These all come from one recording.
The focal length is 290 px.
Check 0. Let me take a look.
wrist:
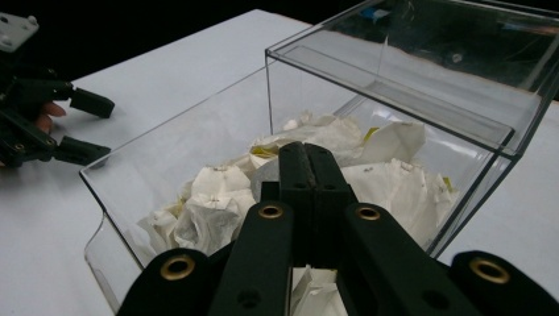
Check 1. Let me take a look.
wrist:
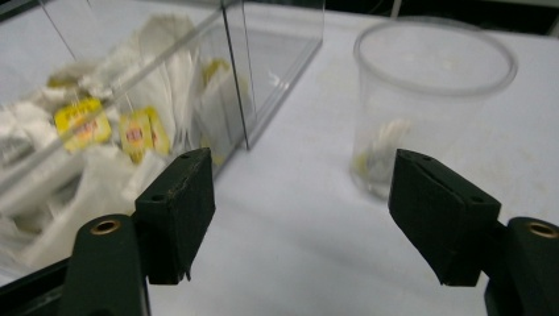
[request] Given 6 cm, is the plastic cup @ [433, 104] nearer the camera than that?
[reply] no
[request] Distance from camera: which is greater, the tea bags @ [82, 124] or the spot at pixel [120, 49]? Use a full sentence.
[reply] As for the tea bags @ [82, 124] and the spot at pixel [120, 49], the farther away is the spot at pixel [120, 49].
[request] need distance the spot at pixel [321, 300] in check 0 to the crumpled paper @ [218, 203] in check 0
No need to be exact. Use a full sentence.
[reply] The spot at pixel [321, 300] in check 0 and the crumpled paper @ [218, 203] in check 0 are 8 cm apart.
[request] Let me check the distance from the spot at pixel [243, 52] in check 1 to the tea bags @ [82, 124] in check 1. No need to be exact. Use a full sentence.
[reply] Taking depth into account, the spot at pixel [243, 52] in check 1 and the tea bags @ [82, 124] in check 1 are 10 cm apart.
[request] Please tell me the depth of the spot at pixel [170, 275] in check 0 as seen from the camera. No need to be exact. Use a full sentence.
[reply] Looking through the camera, the spot at pixel [170, 275] in check 0 is about 5 cm away.
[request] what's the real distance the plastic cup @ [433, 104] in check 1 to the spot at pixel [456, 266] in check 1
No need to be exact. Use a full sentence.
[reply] The distance of the plastic cup @ [433, 104] in check 1 from the spot at pixel [456, 266] in check 1 is about 7 cm.
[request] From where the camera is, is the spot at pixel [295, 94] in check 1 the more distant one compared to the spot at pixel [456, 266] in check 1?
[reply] yes
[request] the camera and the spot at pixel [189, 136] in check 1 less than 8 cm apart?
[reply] no
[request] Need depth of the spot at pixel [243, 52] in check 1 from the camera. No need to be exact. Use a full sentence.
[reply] From the lens, the spot at pixel [243, 52] in check 1 is about 18 cm away.
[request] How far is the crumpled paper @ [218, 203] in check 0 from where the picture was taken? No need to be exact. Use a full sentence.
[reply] The estimated depth of the crumpled paper @ [218, 203] in check 0 from the camera is 17 cm.
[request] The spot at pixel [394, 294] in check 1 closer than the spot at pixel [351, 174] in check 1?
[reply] yes
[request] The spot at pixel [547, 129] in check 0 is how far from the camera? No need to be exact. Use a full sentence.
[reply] From the lens, the spot at pixel [547, 129] in check 0 is about 29 cm away.
